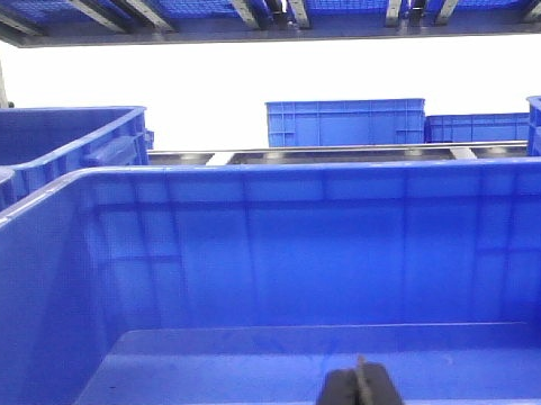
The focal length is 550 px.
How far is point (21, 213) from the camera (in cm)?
38.5
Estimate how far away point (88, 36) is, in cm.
203.8
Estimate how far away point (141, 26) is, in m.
2.038
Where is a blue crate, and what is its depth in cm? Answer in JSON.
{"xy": [370, 120], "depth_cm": 149.2}
